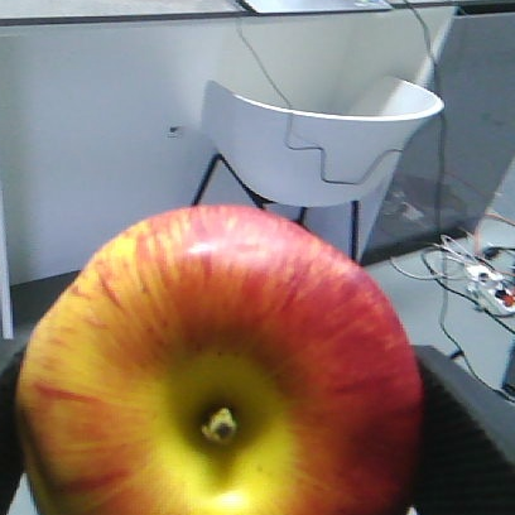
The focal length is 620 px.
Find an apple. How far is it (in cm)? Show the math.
Location: (220, 328)
Edges: (19, 379), (420, 379)
Span in pixels = 420 − 19 = 401 px
Actual span ≈ 6.7 cm
Distance from the camera = focal length × actual span / span in pixels = 620 × 6.7 / 401 = 10.4 cm
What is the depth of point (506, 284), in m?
2.137
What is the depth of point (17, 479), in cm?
11.3
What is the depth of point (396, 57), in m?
1.748
